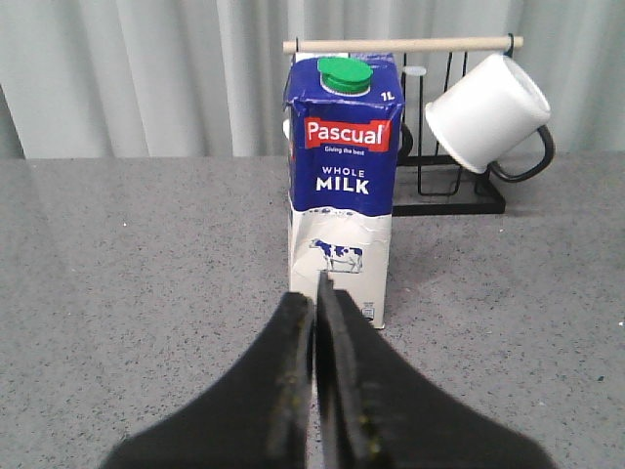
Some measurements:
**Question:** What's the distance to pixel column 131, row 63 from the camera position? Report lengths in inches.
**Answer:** Estimated at 24.3 inches.

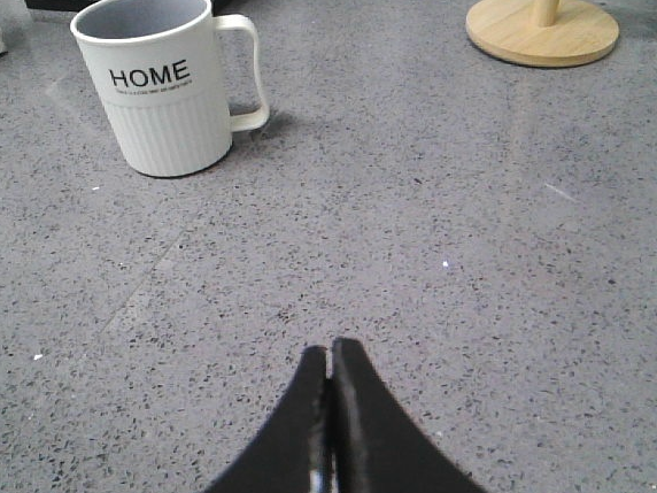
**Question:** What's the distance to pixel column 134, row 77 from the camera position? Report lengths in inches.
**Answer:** Estimated at 12.3 inches.

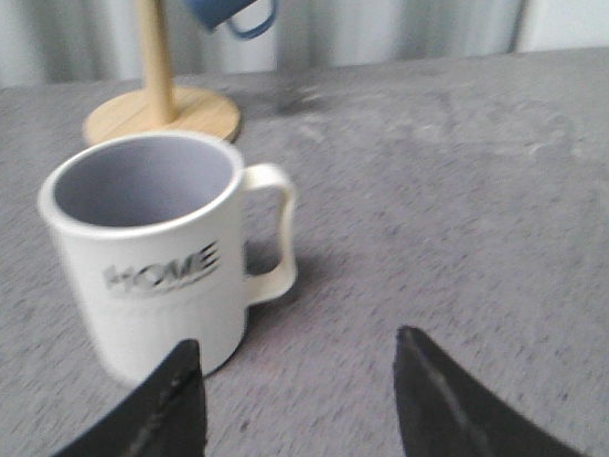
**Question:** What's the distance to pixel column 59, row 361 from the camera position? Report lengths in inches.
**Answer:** Estimated at 10.5 inches.

